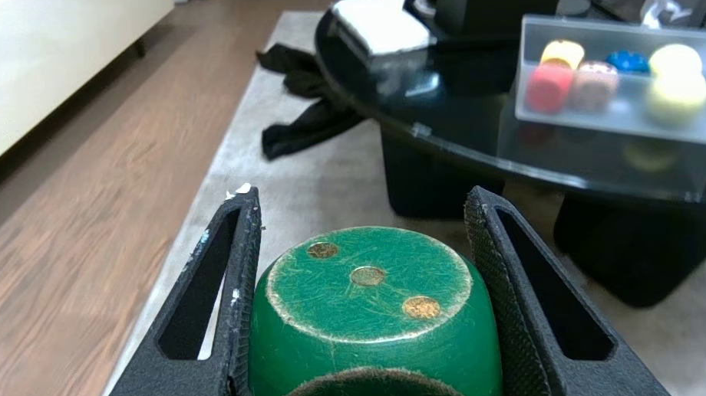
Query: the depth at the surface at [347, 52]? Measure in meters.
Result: 0.852
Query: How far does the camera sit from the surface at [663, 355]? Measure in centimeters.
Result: 88.8
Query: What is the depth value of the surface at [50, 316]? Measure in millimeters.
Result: 929
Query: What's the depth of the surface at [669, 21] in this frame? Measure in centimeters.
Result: 95.6
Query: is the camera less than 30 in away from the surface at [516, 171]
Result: yes
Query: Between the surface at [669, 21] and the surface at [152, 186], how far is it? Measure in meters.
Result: 1.162
